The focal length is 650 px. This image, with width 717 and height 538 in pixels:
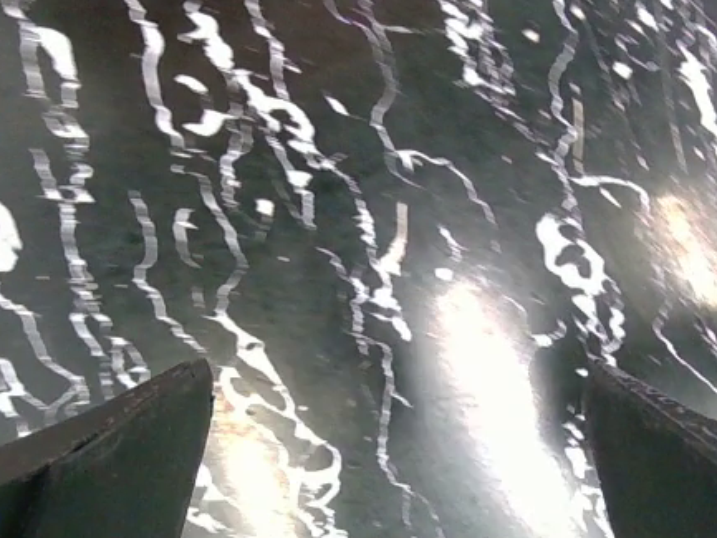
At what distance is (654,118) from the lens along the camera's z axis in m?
0.313

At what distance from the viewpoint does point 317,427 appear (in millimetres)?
302

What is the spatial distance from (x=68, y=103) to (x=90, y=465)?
10.27 inches

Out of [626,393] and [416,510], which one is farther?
[416,510]

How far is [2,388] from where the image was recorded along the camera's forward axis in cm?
30.3

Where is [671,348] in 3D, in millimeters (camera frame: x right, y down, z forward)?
(154, 39, 305)

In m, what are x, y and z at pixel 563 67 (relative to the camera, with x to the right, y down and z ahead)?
(0.101, -0.100, 0.315)

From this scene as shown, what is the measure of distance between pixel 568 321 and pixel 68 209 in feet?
0.793

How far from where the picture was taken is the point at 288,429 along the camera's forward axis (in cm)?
30.2

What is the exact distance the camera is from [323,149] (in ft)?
1.021

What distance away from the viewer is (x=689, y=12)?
1.039ft

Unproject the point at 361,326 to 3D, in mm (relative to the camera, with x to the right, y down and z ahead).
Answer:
(2, 28, 306)

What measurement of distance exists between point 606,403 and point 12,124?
294mm

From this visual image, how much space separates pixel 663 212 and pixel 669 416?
0.769ft

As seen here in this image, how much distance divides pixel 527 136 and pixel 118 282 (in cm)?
20.6

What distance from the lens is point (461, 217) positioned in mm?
309

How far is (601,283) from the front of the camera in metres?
0.307

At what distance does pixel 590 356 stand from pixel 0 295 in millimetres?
278

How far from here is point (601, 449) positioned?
0.134 metres

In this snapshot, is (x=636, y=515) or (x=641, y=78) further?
(x=641, y=78)
